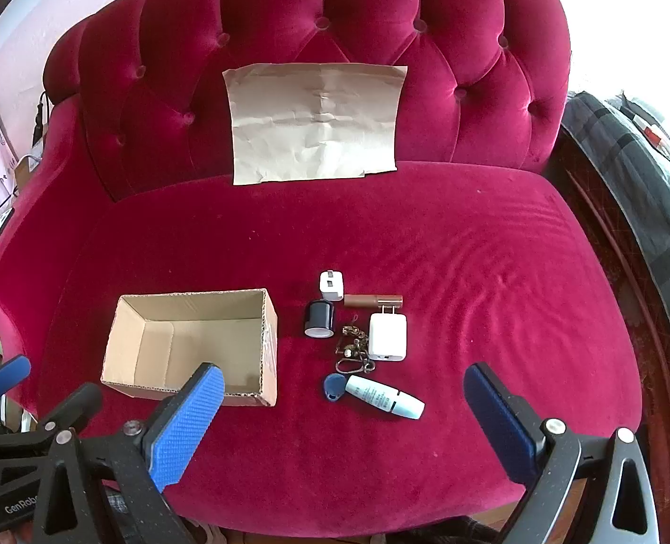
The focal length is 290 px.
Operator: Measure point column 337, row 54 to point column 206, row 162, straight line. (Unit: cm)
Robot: 33.1 cm
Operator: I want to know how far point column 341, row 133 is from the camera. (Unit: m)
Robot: 0.491 m
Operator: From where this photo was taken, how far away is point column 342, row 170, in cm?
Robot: 50.2 cm
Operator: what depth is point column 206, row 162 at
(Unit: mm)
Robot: 526 mm
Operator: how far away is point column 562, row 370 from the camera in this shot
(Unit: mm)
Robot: 289 mm
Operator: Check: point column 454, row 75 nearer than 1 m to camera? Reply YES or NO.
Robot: YES
